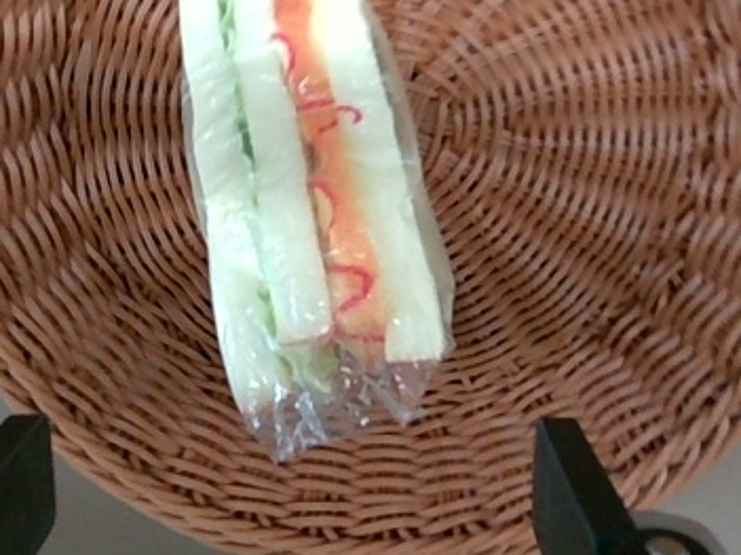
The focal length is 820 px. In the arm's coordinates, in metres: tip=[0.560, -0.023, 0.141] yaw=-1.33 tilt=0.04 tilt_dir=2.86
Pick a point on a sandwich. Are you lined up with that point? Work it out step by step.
Sandwich: pixel (305, 171)
Where the gripper would land: (304, 400)
Gap right in the picture ≈ 0.000 m
Gap up in the picture ≈ 0.044 m
Picture right, in the arm's axes = (cos(yaw), sin(yaw)) = (cos(-1.33), sin(-1.33)) = (0.238, -0.971)
Picture up, in the arm's axes = (-sin(yaw), cos(yaw)) = (0.971, 0.238)
Move = gap right · picture right + gap up · picture up = 0.000 · (0.238, -0.971) + 0.044 · (0.971, 0.238) = (0.043, 0.010) m
Goal = tip + move = (0.560, -0.023) + (0.043, 0.010) = (0.603, -0.013) m
Distance to move = √(0.043² + 0.010²) = 0.044 m
Lined up (within 0.02 m)? 0.044 ≥ 0.02, so no
